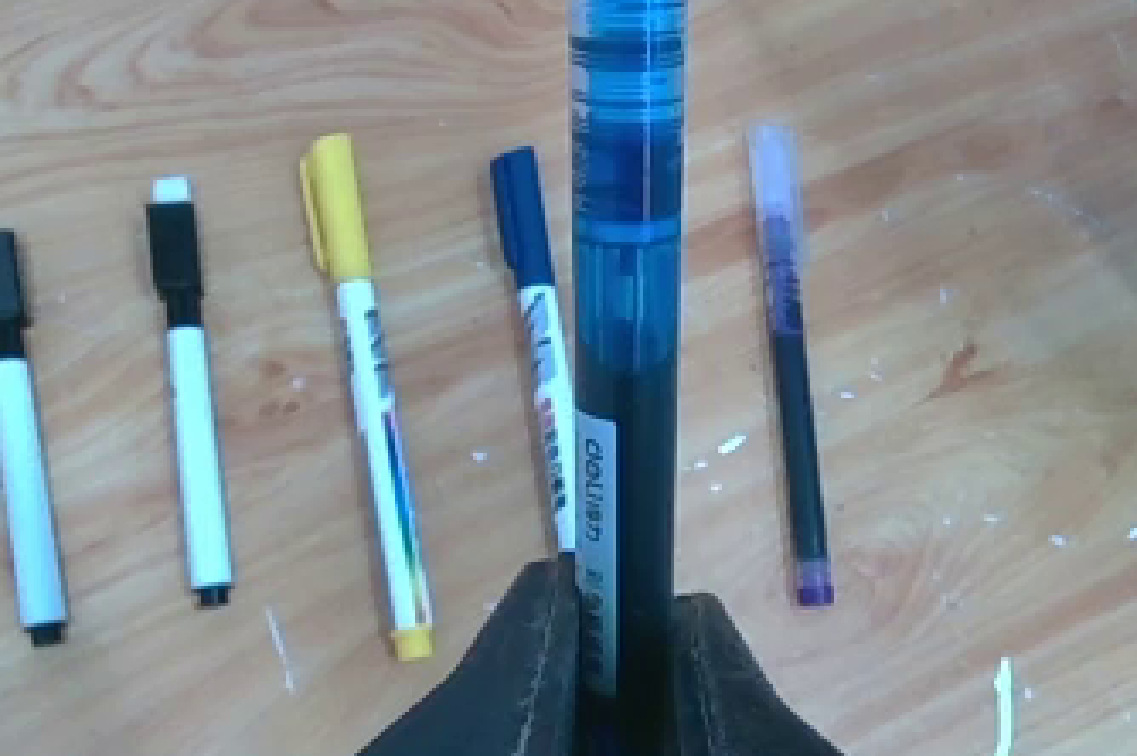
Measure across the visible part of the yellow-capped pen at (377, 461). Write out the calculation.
True size ≈ 14.1 cm
Endpoints: (321, 136), (412, 659)
Apparent size = √((412 - 321)² + (659 - 136)²) = 531 px
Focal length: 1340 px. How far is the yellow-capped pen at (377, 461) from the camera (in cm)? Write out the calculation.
Distance from the camera = focal length × true size / apparent size = 1340 × 14.1 / 531 = 35.6 cm
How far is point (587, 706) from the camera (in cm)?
13.0
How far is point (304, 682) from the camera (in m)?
0.33
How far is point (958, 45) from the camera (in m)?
0.42
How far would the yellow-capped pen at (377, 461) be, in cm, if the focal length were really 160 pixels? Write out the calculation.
Distance from the camera = focal length × true size / apparent size = 160 × 14.1 / 531 = 4.2 cm
